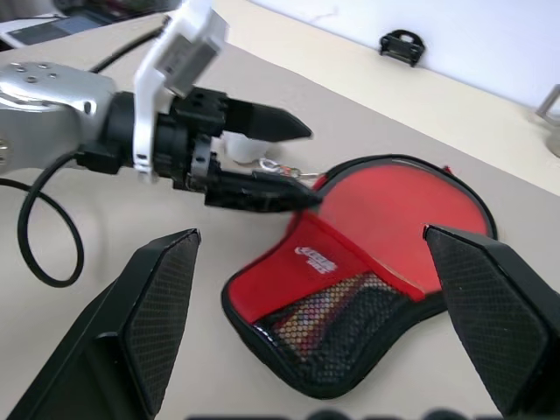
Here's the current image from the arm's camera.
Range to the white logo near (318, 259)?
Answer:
28.9 centimetres
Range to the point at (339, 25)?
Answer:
69.9 centimetres
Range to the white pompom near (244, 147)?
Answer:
38.3 centimetres
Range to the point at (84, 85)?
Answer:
22.2 centimetres
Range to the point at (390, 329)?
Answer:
26.6 centimetres
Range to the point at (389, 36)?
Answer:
63.4 centimetres
